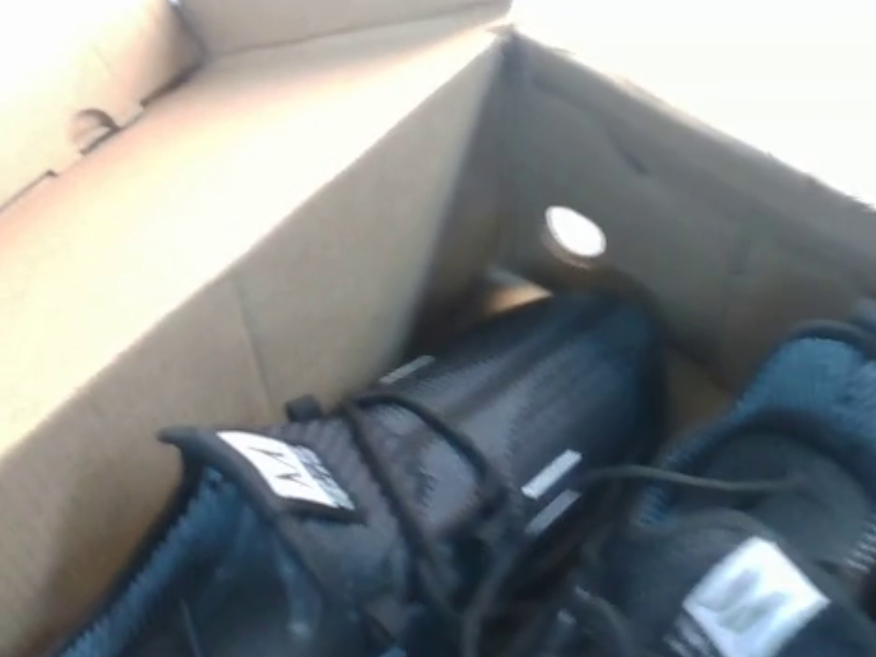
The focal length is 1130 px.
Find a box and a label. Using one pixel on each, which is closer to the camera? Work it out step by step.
Box: at (302, 152), depth ≈ 37.1 cm
Label: at (751, 605), depth ≈ 29.3 cm
Depths: 29.3 < 37.1
Closer to the camera: label
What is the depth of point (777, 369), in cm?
35.2
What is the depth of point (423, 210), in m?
0.394
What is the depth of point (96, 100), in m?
0.477
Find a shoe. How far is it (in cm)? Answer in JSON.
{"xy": [313, 560], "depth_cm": 29.2}
